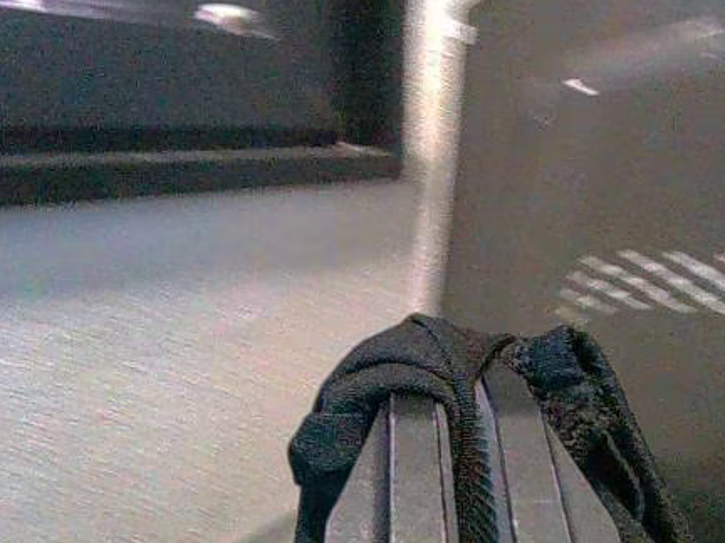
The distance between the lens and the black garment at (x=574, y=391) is 4.3 in.
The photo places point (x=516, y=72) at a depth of 12.6 in.
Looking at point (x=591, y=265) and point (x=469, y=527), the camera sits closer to point (x=469, y=527).
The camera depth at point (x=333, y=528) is 2.9 in.
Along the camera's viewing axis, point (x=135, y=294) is 16.4 in out.
